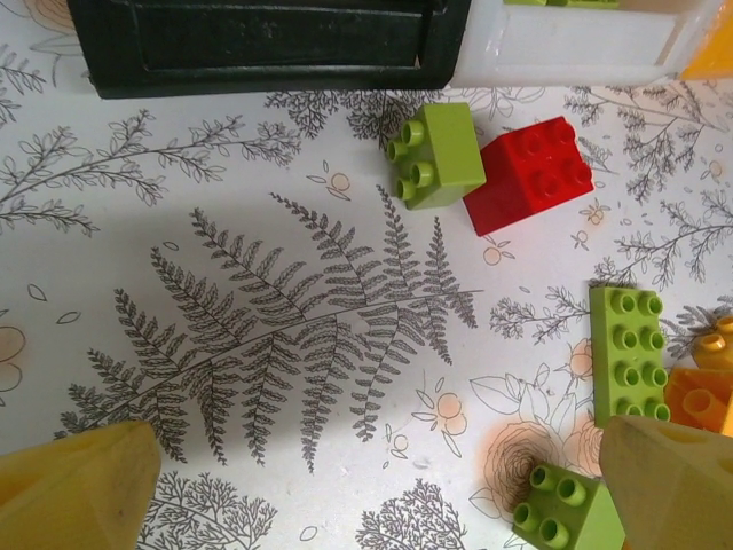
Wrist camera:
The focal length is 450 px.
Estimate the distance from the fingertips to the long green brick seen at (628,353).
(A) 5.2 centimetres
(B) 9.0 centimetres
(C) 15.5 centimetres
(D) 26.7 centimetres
C
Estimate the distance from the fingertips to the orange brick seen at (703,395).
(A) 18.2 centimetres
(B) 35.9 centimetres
A
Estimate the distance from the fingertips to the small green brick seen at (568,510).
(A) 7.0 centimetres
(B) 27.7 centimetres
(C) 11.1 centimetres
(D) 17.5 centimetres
C
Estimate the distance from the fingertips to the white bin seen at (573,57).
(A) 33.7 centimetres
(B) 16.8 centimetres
B
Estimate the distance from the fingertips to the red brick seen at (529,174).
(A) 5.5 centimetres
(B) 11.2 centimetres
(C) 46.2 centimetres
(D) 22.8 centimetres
B
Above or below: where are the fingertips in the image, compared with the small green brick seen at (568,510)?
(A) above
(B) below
A
